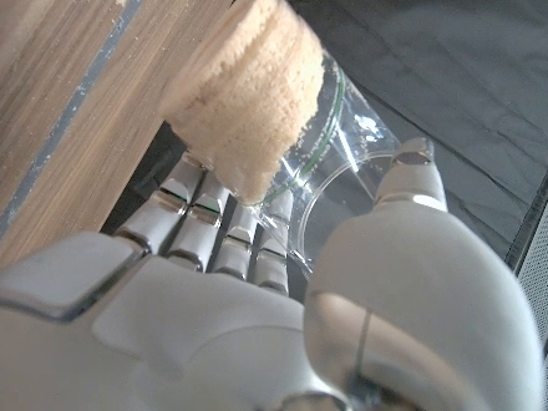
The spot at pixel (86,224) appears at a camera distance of 40.1 cm.
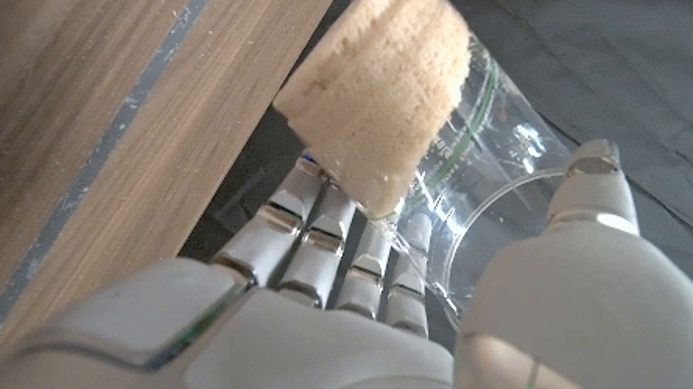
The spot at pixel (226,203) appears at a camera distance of 54.7 cm.
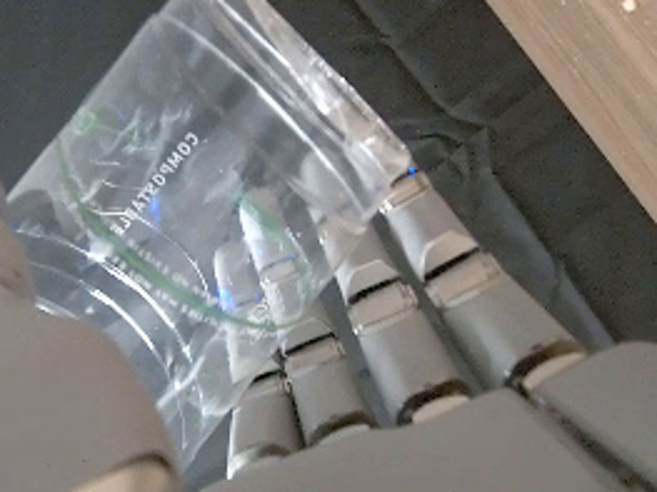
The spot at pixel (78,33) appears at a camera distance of 69.6 cm.
